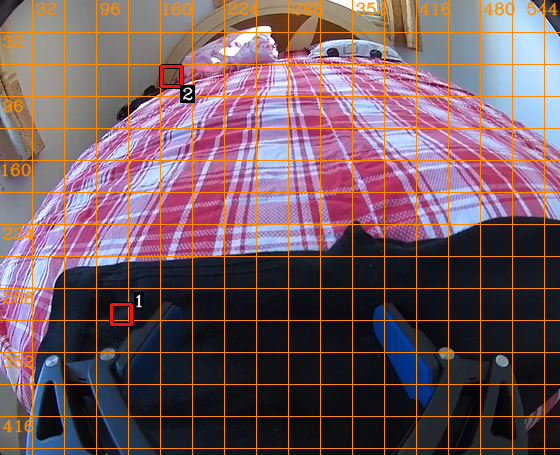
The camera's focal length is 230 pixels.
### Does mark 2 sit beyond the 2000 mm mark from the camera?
no

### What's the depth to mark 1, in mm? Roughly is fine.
121

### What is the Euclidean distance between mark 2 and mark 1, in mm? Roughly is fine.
1880

